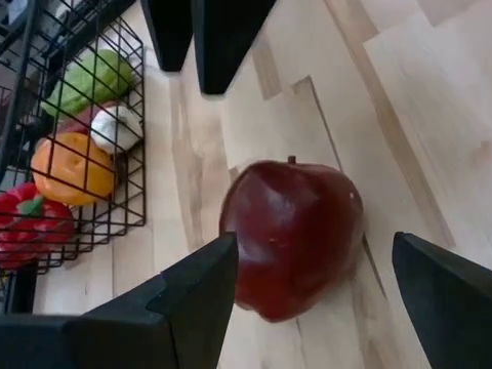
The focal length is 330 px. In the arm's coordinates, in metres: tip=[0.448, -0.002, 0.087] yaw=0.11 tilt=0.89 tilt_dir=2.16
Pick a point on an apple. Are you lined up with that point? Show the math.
Apple: pixel (292, 238)
Where the gripper would land if lowered straight down: (388, 280)
Gap right in the image ≈ -0.022 m
Gap up in the image ≈ 0.011 m
Image right, in the arm's axes = (cos(yaw), sin(yaw)) = (cos(0.11), sin(0.11)) = (0.994, 0.110)
Image up, in the arm's axes = (-sin(yaw), cos(yaw)) = (-0.110, 0.994)
Move = gap right × image right + gap up × image up = -0.022 × (0.994, 0.110) + 0.011 × (-0.110, 0.994) = (-0.023, 0.009) m
New position = tip + move = (0.448, -0.002) + (-0.023, 0.009) = (0.425, 0.007) m
Distance to move = √((-0.023)² + 0.009²) = 0.025 m
Lined up (within 0.02 m)? 0.025 ≥ 0.02, so no
